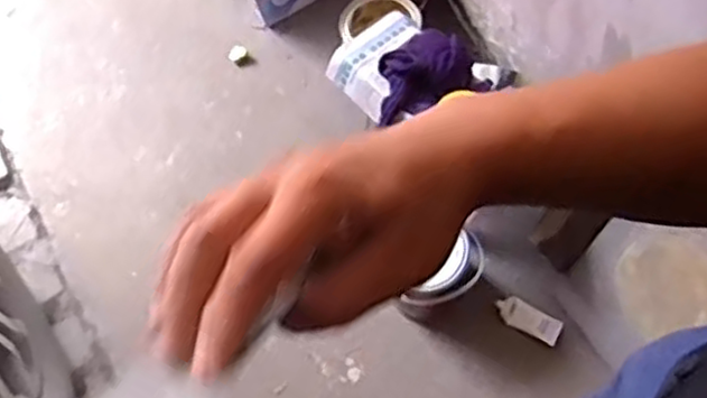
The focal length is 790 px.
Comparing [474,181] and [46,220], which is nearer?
[474,181]

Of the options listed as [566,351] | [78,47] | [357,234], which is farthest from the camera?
[78,47]

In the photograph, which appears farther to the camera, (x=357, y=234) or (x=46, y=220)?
(x=46, y=220)

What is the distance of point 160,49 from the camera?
1750 millimetres

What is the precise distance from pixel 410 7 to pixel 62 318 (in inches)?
35.55

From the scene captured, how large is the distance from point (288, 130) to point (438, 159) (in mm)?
1352

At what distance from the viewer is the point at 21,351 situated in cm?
135.4

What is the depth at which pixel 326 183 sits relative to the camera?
30.4 centimetres

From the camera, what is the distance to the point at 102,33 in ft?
5.988

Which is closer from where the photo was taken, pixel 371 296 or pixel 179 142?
pixel 371 296

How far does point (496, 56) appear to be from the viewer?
1.619 metres

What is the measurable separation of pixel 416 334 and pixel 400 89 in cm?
43.2

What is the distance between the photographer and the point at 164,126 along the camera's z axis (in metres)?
1.703

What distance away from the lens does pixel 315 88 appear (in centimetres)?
168.2

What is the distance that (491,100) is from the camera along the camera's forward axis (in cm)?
34.8

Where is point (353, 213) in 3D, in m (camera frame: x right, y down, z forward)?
(0.000, 0.006, 0.305)

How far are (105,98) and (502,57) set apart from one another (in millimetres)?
847

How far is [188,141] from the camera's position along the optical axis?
1.645 metres

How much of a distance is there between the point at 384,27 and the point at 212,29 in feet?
1.638

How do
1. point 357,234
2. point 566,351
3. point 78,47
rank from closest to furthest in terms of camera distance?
point 357,234 < point 566,351 < point 78,47

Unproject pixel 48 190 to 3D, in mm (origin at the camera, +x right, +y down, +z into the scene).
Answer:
(-614, -19, 1674)

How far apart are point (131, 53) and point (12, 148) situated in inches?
12.39

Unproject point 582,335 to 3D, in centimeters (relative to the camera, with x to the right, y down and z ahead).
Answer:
(40.8, 24.4, 139.2)
